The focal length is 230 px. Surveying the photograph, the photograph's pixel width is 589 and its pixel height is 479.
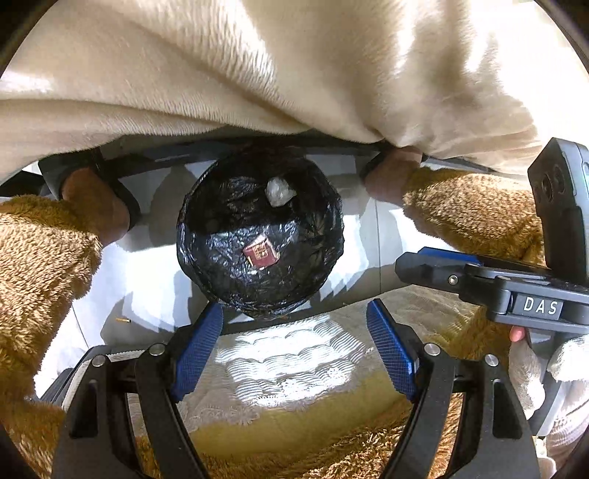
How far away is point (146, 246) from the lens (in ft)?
1.213

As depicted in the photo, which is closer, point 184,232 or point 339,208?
point 184,232

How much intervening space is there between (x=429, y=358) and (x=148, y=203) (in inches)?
17.90

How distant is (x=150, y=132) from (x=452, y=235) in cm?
37.7

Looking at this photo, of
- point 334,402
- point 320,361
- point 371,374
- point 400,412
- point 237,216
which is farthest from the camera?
point 237,216

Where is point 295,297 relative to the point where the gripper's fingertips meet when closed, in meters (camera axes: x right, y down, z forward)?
(-0.001, 0.043, 0.210)

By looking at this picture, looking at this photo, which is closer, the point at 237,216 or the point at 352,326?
the point at 352,326

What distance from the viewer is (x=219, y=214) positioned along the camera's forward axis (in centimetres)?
39.5

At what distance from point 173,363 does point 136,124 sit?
110 millimetres

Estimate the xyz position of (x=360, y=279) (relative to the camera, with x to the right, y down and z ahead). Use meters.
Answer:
(0.162, 0.084, 0.555)

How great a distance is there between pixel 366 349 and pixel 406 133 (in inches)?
10.63

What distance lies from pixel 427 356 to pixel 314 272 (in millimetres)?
299

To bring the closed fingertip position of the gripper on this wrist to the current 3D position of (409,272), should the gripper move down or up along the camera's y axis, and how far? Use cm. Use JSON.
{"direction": "up", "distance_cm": 2.0}

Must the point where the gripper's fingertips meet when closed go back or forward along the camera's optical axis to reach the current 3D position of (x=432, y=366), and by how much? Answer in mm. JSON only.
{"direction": "back", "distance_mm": 68}

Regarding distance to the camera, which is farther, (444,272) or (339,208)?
(339,208)

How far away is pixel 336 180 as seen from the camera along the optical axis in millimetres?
493

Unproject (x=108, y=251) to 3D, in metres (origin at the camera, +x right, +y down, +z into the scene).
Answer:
(-0.370, 0.011, 0.336)

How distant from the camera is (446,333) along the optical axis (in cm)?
27.8

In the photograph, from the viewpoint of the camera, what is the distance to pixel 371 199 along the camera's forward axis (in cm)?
53.8

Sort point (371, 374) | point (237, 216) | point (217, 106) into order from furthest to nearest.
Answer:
1. point (237, 216)
2. point (371, 374)
3. point (217, 106)

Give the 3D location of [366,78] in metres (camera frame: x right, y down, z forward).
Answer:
(0.031, -0.075, 0.078)

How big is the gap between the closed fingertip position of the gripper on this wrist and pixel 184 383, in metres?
0.078

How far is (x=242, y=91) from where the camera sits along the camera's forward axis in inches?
3.07

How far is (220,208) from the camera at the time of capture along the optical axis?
392 millimetres

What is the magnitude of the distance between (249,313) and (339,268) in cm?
28.2

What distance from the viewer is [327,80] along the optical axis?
0.263 ft

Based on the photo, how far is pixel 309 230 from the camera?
426mm
